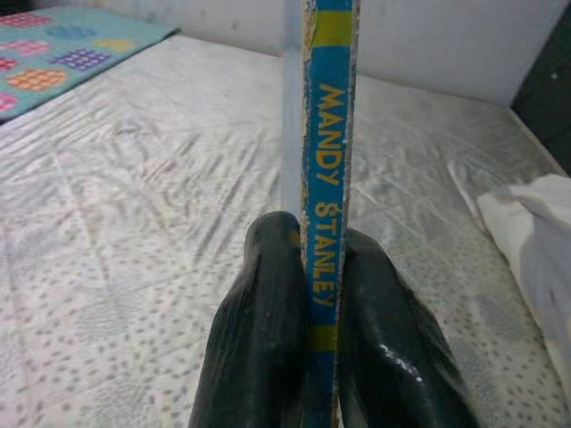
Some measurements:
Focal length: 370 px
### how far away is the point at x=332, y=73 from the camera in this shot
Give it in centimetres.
~6 cm

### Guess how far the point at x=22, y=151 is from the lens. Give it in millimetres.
~647 mm

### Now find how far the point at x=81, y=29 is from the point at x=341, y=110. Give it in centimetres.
~138 cm

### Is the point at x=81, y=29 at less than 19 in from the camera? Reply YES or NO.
NO

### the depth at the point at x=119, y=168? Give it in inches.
~26 in

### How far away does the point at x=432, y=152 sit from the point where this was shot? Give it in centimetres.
~90 cm

